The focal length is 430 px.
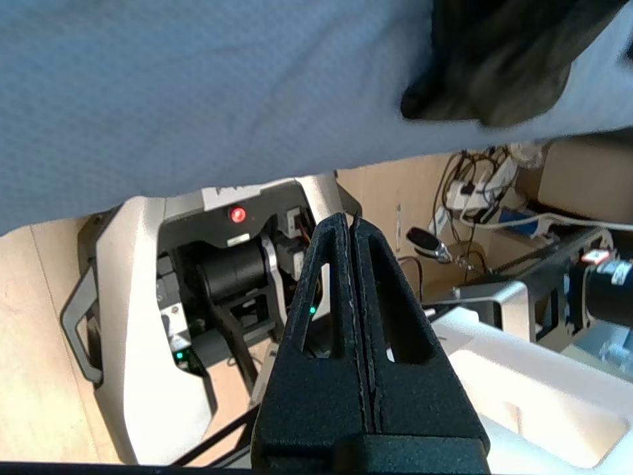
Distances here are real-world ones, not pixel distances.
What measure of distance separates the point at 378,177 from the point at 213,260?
58.8 centimetres

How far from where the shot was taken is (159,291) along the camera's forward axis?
0.692m

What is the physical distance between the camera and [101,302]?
0.635m

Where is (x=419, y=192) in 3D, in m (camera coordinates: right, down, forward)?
(0.315, -0.135, 1.320)

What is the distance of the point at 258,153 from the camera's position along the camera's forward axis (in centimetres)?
34.5

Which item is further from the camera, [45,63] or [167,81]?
[167,81]

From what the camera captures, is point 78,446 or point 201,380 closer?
point 201,380

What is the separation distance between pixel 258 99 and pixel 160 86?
0.072 meters

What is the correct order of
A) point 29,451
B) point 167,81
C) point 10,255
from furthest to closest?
point 29,451 → point 10,255 → point 167,81

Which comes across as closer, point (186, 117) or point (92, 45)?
point (92, 45)

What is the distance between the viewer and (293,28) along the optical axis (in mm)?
306

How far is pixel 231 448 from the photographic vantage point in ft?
1.087

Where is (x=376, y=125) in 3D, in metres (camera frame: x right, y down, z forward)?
(0.055, -0.101, 0.392)

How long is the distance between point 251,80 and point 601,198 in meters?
1.437

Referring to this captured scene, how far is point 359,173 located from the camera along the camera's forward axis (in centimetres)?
114.1

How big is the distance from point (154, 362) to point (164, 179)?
48.6cm

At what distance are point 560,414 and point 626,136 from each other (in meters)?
1.296

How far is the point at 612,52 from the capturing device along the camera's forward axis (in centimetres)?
59.9

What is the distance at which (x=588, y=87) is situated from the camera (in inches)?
23.36

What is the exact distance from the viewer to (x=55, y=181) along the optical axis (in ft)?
0.884

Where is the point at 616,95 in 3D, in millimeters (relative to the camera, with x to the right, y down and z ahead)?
(456, -214, 658)

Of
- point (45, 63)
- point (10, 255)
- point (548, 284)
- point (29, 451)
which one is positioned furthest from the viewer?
point (29, 451)

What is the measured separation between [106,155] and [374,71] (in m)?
0.215
